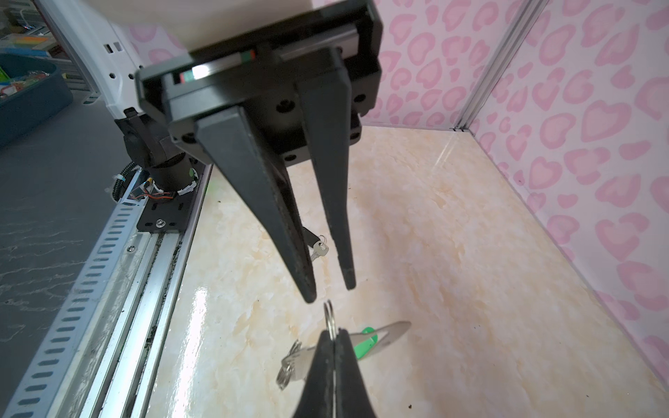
Depth to the surface at (492, 25), please. (in cm) Approx. 59.2cm.
checking depth order, the surface at (69, 168) or the surface at (157, 75) nearer the camera? The surface at (157, 75).
Is the surface at (261, 205) in front of the surface at (576, 74), as seen from the camera? Yes or no? Yes.
How far does the surface at (414, 150) lie from the point of view of this shot? (in cm) Approx. 62.1cm.
How far does the camera sit from the surface at (453, 99)? (in cm) Approx. 72.6cm.
distance from the surface at (414, 150) to the surface at (69, 168)? (in cm) Approx. 72.7cm.
What is the distance between the surface at (453, 99) and the surface at (261, 205), measured point to point? (in cm) Approx. 81.8cm.
